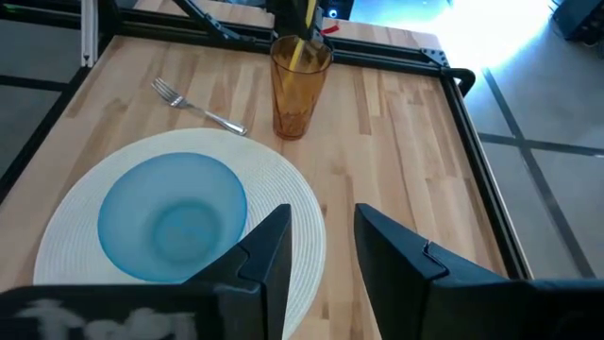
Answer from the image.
Right or left: which direction should I push the blue bowl located at (173, 213) to close its gap with the photo's centre line?

right

Want the blue bowl located at (173, 213) farther from the image centre? Push it from which side, right or left?

right

